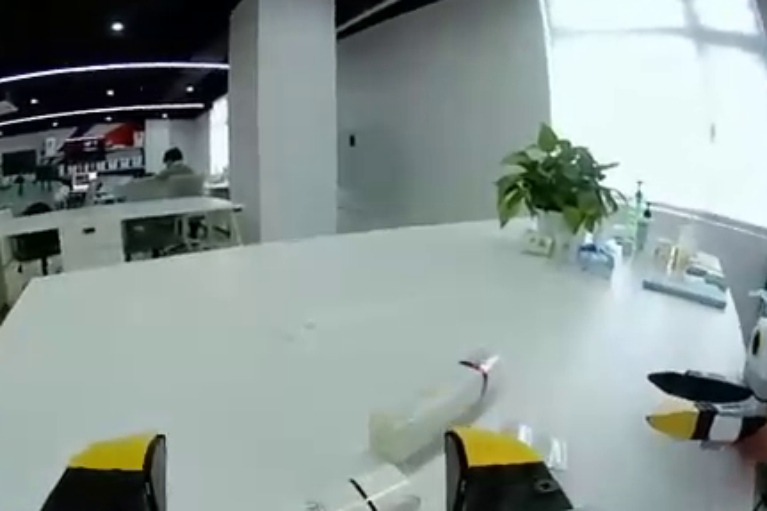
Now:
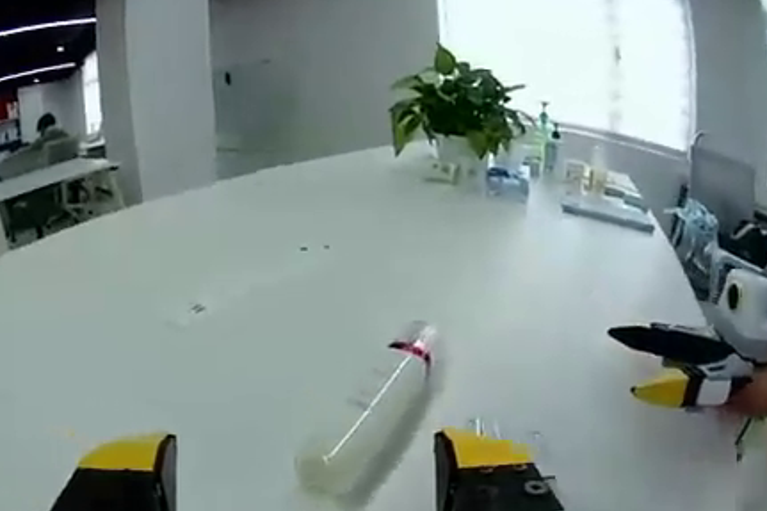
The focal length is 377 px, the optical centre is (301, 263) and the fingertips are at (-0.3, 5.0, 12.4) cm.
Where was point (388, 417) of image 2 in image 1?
[448, 413]
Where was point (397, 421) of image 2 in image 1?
[453, 418]
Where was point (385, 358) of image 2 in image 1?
[454, 369]
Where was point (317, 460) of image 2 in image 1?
[389, 425]
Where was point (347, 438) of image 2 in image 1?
[414, 412]
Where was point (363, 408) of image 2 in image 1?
[432, 398]
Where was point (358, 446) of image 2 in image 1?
[422, 426]
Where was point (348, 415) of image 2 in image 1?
[418, 400]
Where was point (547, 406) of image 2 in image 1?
[579, 429]
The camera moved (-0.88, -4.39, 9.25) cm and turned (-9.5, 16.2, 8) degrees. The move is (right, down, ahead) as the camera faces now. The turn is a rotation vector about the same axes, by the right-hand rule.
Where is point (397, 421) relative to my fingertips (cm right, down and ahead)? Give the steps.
Same point in image 1: (453, 418)
Lens distortion: noticeable, but triangulation still works here
Without the rotation = (453, 418) rotated by (9.5, -16.2, -8) degrees = (348, 328)
Shift in y = 328 − 421 = -93 px
Pixels from centre = 328 − 263 = 65 px
Depth = (focal length × move down − pixels from centre × move ahead) / shift = (377 × (-4.39) − 65 × 9.25) / (-93) = (-1655.03 − 601.25) / (-93) = -2256.28 / (-93) = 24.3 cm
Right of the camera ≈ 6.8 cm
Down from the camera ≈ 11.1 cm
From the fingertips = (right, down, depth) − fingertips = (6.8, 11.1, 24.3) − (-0.3, 5.0, 12.4) = (7.1, 6.1, 11.9) cm
Between the fingers? no
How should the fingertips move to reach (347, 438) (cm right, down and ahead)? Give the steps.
Same point in image 1: (414, 412)
Lens distortion: noticeable, but triangulation still works here
Without the rotation = (414, 412) rotated by (9.5, -16.2, -8) degrees = (315, 330)
Shift in y = 330 − 438 = -108 px
Pixels from centre = 330 − 263 = 67 px
Depth = (focal length × move down − pixels from centre × move ahead) / shift = (377 × (-4.39) − 67 × 9.25) / (-108) = (-1655.03 − 619.75) / (-108) = -2274.78 / (-108) = 21.1 cm
Right of the camera ≈ 2.8 cm
Down from the camera ≈ 10.7 cm
From the fingertips = (right, down, depth) − fingertips = (2.8, 10.7, 21.1) − (-0.3, 5.0, 12.4) = (3.1, 5.7, 8.7) cm
Between the fingers? no
